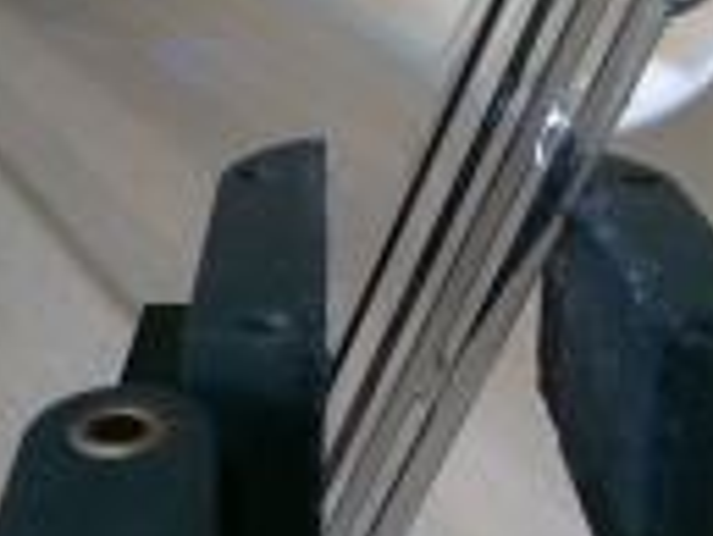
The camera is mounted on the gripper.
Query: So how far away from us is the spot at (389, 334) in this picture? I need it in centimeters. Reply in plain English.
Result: The camera is 9.7 centimeters from the spot at (389, 334).
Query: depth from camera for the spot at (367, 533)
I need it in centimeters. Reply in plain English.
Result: About 10.2 centimeters.
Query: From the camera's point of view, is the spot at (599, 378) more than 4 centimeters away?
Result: yes
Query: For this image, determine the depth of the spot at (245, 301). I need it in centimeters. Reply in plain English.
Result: Approximately 8.1 centimeters.
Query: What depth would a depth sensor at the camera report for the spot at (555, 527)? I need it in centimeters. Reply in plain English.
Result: 24.0 centimeters, roughly.
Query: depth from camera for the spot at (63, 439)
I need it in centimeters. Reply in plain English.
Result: 7.1 centimeters.
